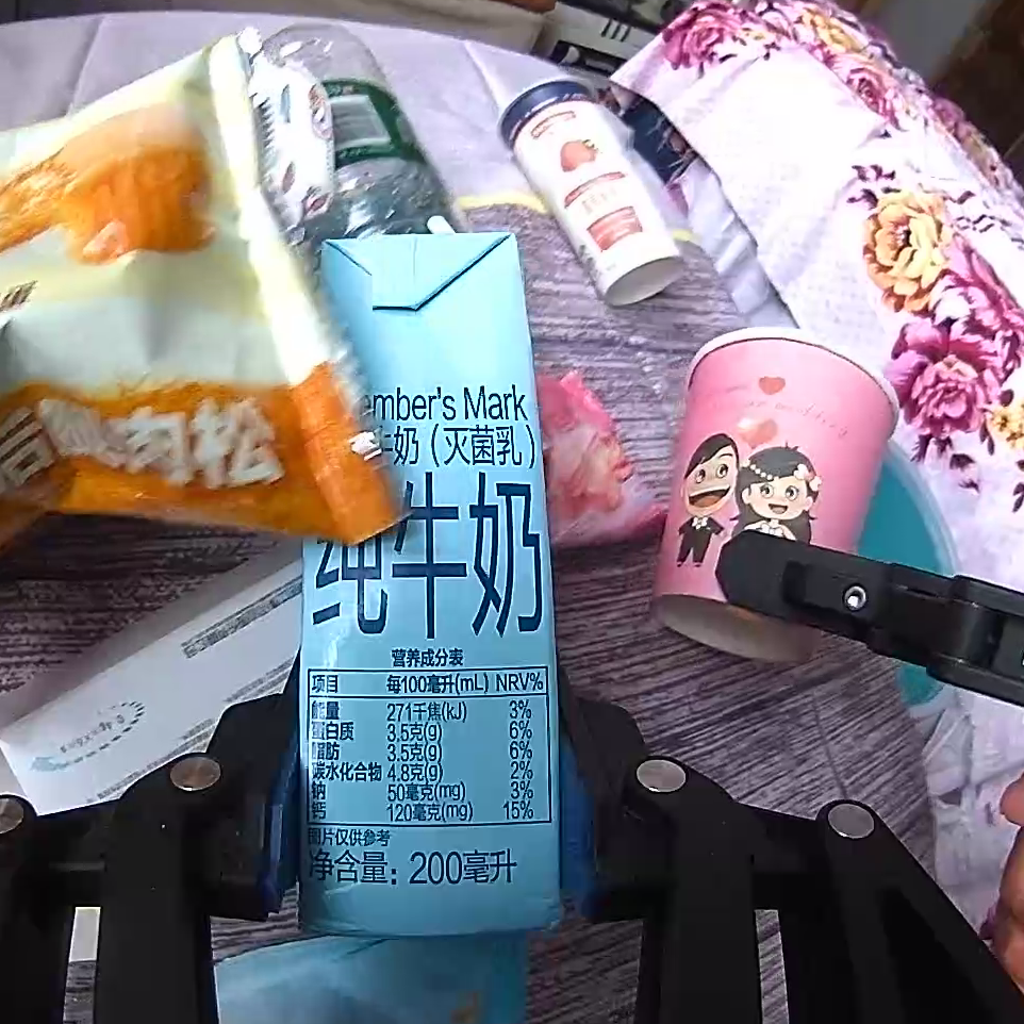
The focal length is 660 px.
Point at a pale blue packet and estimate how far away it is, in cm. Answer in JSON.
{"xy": [426, 656], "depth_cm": 8.8}
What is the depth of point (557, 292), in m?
0.28
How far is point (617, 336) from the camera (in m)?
0.28
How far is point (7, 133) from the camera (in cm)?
9.6
